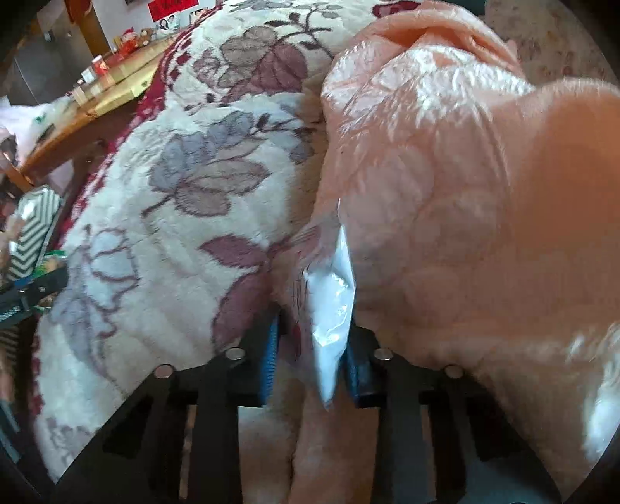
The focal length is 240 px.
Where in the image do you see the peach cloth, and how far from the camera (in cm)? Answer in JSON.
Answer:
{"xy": [465, 213], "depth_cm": 6.4}

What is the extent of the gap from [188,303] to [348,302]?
0.11 metres

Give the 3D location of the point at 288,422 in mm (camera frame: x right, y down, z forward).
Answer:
(-10, 93, 107)

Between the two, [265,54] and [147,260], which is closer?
[147,260]

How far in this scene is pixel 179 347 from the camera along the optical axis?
4.83 inches

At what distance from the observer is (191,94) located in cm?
26.2

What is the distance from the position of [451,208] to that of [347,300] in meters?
0.05

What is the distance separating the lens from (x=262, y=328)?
92mm

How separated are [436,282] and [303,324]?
4.9cm

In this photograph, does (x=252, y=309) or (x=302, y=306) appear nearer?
(x=302, y=306)

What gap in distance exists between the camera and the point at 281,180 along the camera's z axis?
0.17m

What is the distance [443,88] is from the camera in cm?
7.2

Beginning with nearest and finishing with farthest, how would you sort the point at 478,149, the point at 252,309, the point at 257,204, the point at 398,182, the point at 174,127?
the point at 478,149 < the point at 398,182 < the point at 252,309 < the point at 257,204 < the point at 174,127

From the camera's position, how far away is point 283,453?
0.10m

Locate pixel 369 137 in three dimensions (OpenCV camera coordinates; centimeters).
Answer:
(3.1, -5.8, 10.6)

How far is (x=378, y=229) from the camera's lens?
8.6 cm

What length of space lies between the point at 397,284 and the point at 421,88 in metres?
0.09

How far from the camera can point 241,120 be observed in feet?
0.68
